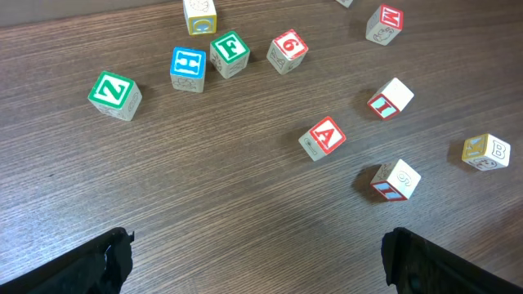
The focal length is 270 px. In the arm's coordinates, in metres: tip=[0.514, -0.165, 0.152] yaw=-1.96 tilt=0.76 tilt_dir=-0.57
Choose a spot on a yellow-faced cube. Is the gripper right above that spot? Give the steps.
Yellow-faced cube: pixel (197, 25)
Where the gripper would land: (230, 232)
Gap right in the picture ≈ -0.046 m
Gap up in the picture ≈ 0.205 m
Picture right, in the arm's axes = (cos(yaw), sin(yaw)) = (cos(-1.96), sin(-1.96)) = (-0.379, -0.925)
Picture up, in the arm's axes = (-sin(yaw), cos(yaw)) = (0.925, -0.379)
Move = gap right · picture right + gap up · picture up = -0.046 · (-0.379, -0.925) + 0.205 · (0.925, -0.379) = (0.207, -0.035) m
New position = tip + move = (0.514, -0.165) + (0.207, -0.035) = (0.721, -0.200) m
Distance to move = √(0.207² + (-0.035)²) = 0.210 m
Lined up (within 0.02 m)? 0.210 ≥ 0.02, so no
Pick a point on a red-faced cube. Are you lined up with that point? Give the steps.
Red-faced cube: pixel (288, 49)
Where the gripper would land: (230, 232)
Gap right in the picture ≈ 0.048 m
Gap up in the picture ≈ 0.180 m
Picture right, in the arm's axes = (cos(yaw), sin(yaw)) = (cos(-1.96), sin(-1.96)) = (-0.379, -0.925)
Picture up, in the arm's axes = (-sin(yaw), cos(yaw)) = (0.925, -0.379)
Move = gap right · picture right + gap up · picture up = 0.048 · (-0.379, -0.925) + 0.180 · (0.925, -0.379) = (0.148, -0.113) m
New position = tip + move = (0.514, -0.165) + (0.148, -0.113) = (0.662, -0.278) m
Distance to move = √(0.148² + (-0.113)²) = 0.186 m
Lined up (within 0.02 m)? 0.186 ≥ 0.02, so no
